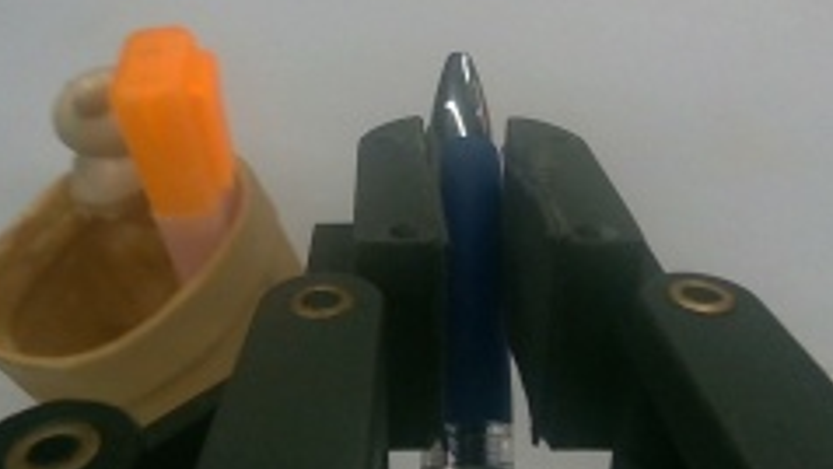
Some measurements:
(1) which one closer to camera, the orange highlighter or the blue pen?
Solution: The blue pen.
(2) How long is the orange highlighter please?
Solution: Approx. 2.0 inches.
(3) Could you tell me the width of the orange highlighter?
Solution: Approx. 0.8 inches.
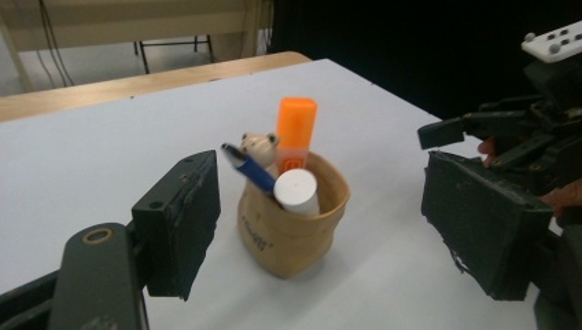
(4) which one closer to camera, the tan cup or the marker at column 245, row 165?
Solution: The marker.
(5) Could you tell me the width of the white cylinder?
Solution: Approx. 1.0 inches.
